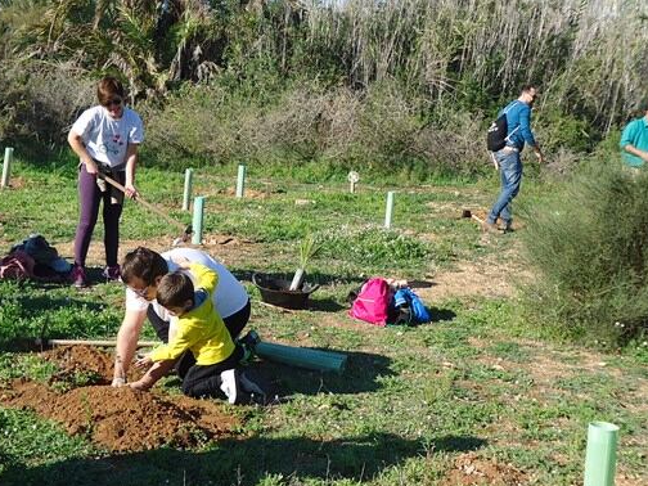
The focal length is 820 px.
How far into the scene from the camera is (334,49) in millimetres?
19314

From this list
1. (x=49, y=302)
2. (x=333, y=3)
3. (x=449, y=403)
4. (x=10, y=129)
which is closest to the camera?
(x=449, y=403)

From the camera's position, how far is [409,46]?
19207 mm

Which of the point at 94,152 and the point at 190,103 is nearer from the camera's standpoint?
the point at 94,152

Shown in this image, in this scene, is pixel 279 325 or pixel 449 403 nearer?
pixel 449 403

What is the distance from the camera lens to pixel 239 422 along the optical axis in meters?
4.71

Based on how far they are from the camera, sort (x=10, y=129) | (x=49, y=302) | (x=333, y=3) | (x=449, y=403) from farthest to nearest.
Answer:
1. (x=333, y=3)
2. (x=10, y=129)
3. (x=49, y=302)
4. (x=449, y=403)

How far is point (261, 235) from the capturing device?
1022 centimetres

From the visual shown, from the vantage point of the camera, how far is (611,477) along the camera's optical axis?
11.5ft

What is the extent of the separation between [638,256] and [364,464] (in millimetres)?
3653

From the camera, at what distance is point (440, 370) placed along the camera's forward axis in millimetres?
6011

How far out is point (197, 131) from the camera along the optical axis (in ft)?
56.3

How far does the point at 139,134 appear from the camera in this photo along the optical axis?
735 centimetres

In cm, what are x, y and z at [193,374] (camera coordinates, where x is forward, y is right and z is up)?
(498, -80, -81)

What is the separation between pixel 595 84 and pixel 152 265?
16.5 meters

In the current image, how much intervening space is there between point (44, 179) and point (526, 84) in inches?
436

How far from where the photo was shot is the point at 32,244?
23.9 feet

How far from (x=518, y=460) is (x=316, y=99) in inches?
539

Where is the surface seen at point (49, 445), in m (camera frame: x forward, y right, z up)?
(4.23, -1.45, -1.07)

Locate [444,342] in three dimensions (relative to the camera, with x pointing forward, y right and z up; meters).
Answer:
(6.68, 0.96, -0.80)

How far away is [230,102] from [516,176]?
8554 millimetres

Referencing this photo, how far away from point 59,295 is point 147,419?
9.05ft

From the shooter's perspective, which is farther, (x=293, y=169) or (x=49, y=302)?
(x=293, y=169)
